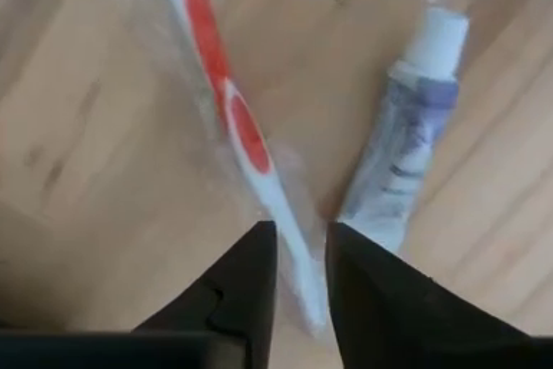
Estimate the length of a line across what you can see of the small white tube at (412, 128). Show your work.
Real span ≈ 2.4 cm
Edge pixels: (378, 116), (438, 137)
Span in pixels = sqrt((438 - 378)^2 + (137 - 116)^2) = 64 px
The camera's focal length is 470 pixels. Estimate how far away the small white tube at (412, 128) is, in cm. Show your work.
Depth = focal length * real span / span in pixels = 470 * 2.4 / 64 = 17.6 cm
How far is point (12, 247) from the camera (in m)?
0.174
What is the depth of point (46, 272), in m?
0.180
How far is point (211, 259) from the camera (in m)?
0.194
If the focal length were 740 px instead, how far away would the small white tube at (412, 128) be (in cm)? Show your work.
Depth = focal length * real span / span in pixels = 740 * 2.4 / 64 = 27.8 cm
